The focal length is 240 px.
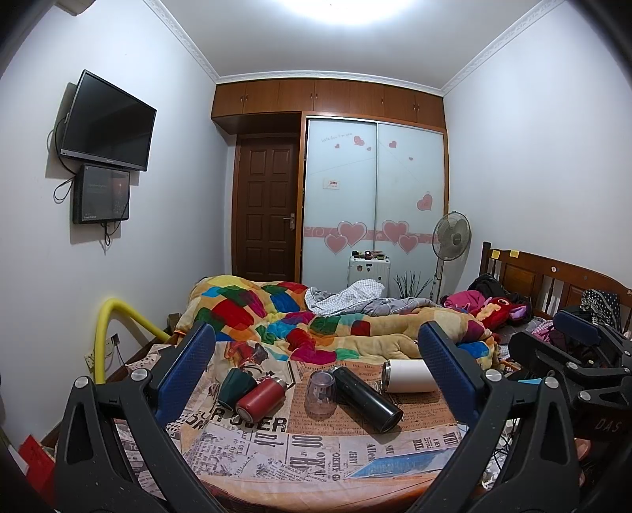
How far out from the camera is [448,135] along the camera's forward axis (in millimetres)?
2141

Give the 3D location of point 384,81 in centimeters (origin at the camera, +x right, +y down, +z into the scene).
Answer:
(73.2, -185.2, 203.6)

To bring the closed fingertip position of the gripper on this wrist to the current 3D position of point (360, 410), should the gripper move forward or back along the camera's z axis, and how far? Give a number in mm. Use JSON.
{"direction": "forward", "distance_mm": 286}

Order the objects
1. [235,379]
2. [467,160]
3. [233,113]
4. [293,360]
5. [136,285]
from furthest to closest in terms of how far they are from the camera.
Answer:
[233,113] → [467,160] → [136,285] → [293,360] → [235,379]

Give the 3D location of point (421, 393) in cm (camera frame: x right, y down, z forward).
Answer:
(26.0, 34.3, 48.9)

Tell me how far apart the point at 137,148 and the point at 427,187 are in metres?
2.54

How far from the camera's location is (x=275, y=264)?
304.1cm

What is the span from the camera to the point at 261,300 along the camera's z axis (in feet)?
3.77

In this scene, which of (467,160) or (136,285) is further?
(467,160)

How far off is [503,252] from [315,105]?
2.15 metres

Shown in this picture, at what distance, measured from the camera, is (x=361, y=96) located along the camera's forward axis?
2109mm

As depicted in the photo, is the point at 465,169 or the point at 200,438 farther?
the point at 465,169

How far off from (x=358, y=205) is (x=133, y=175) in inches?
77.44

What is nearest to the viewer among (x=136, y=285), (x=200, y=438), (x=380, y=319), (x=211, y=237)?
(x=200, y=438)

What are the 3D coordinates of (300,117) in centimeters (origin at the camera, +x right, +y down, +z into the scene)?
(-16.7, -144.1, 225.6)

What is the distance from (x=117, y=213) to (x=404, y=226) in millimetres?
2400

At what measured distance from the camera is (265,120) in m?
2.37

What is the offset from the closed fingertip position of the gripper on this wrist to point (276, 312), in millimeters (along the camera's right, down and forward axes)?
(-195, 250, 1026)

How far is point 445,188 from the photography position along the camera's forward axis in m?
2.25

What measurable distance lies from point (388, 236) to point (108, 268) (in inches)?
92.49

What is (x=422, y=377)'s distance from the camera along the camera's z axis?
46.6 cm

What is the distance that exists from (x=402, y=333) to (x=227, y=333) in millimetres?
674

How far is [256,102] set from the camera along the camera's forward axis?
2129 millimetres

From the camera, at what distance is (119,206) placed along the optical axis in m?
1.01

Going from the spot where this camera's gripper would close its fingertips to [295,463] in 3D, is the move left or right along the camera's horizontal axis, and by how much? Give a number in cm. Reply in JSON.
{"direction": "left", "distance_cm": 3.7}

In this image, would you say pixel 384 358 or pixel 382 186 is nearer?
pixel 384 358

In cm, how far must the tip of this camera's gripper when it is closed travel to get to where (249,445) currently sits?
41.4
